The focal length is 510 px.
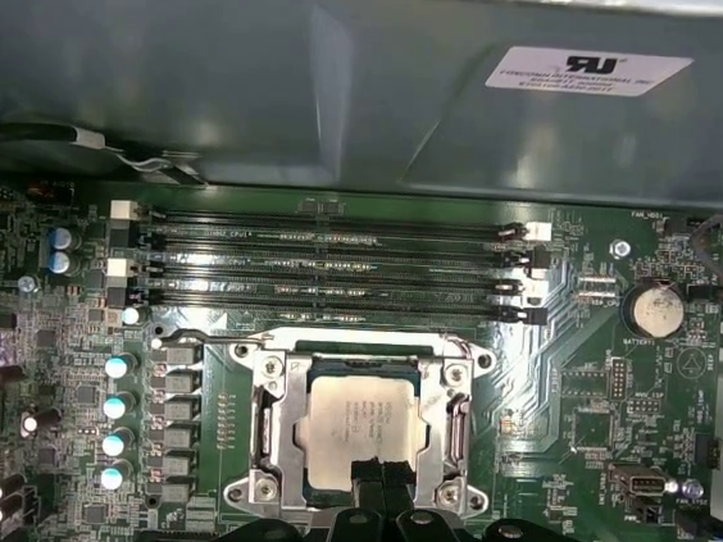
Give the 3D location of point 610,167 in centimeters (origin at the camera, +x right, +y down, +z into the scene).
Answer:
(7.5, -3.1, 15.5)

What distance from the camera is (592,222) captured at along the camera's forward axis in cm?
20.5

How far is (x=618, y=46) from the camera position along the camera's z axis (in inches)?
3.20

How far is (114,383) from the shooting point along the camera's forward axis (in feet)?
0.632

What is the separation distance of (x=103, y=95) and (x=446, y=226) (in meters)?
0.126

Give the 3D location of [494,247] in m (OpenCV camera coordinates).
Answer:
(0.052, -0.009, 0.199)

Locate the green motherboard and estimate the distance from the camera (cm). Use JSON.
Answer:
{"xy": [558, 399], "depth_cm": 20.2}

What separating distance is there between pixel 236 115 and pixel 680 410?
0.665 ft

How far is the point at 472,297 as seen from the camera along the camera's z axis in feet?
0.653

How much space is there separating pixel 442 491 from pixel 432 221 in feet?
0.344

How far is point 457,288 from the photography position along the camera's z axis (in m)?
0.199

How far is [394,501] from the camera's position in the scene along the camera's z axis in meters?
0.128

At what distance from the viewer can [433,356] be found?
0.637 feet

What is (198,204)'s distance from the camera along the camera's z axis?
196mm

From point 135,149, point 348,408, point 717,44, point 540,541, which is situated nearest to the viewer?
point 717,44

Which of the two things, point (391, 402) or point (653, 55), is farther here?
point (391, 402)

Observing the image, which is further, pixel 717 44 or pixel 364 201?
pixel 364 201

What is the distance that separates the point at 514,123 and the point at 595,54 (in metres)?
0.036

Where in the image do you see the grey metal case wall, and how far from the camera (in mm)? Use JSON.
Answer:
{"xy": [326, 90], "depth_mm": 108}
